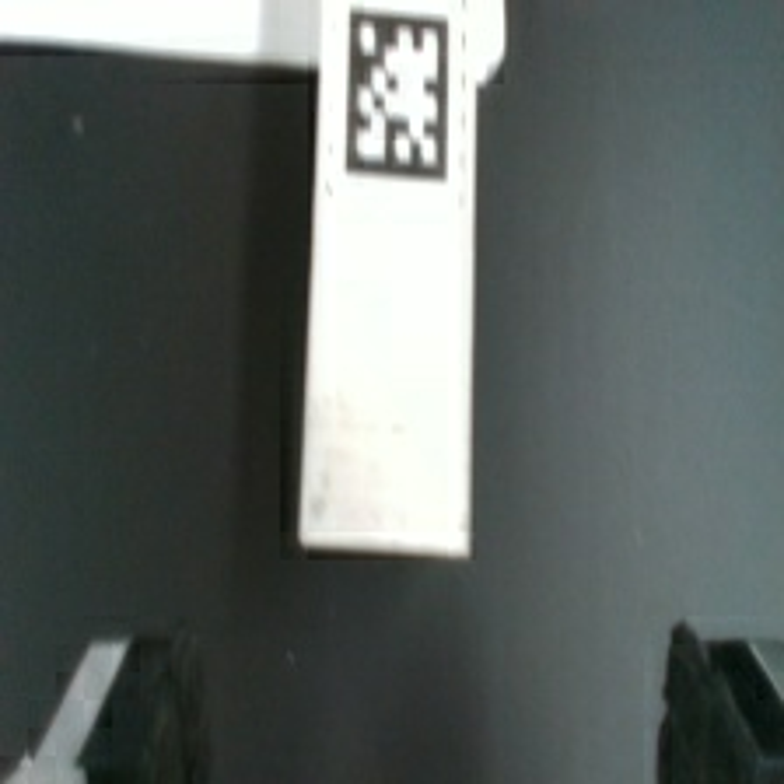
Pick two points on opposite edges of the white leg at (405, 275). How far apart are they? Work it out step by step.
Actual span ≈ 2.9 cm
Edge pixels: (312, 271), (469, 278)
Span in the image = √((469 − 312)² + (278 − 271)²) = 157 px
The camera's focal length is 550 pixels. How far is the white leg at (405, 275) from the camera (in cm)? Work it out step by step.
Distance = focal length × actual span / span in the image = 550 × 2.9 / 157 = 10.2 cm
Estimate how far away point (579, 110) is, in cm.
14.2
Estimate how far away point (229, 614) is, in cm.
12.5
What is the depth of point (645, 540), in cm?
13.3
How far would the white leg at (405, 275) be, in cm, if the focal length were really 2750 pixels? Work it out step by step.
Distance = focal length × actual span / span in the image = 2750 × 2.9 / 157 = 50.8 cm
